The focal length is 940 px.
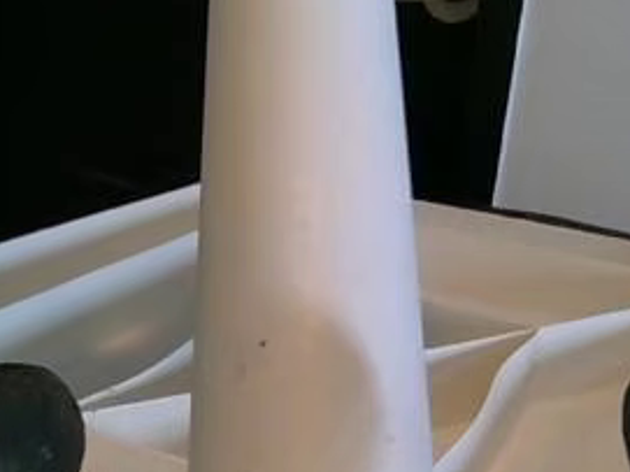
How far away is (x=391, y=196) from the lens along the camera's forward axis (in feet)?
0.393

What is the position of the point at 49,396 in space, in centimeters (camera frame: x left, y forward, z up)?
(2.7, 9.2, -1.6)

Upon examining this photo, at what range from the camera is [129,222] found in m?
0.463

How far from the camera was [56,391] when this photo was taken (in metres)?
0.095

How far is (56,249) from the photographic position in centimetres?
41.3

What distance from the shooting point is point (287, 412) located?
0.098 metres

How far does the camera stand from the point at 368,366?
10.3 centimetres

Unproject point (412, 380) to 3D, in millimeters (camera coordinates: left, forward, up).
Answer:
(-11, 108, -17)

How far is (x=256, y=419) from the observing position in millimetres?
99

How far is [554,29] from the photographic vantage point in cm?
71.3

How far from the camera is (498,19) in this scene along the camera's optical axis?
734 millimetres
